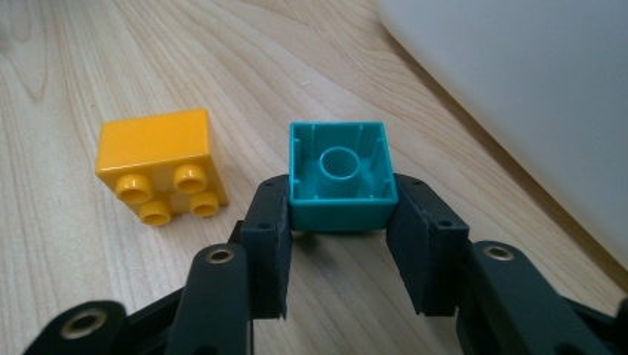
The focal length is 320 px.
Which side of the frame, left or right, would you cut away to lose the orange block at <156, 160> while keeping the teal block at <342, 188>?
Left.
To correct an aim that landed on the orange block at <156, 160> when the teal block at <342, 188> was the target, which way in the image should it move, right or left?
Right.
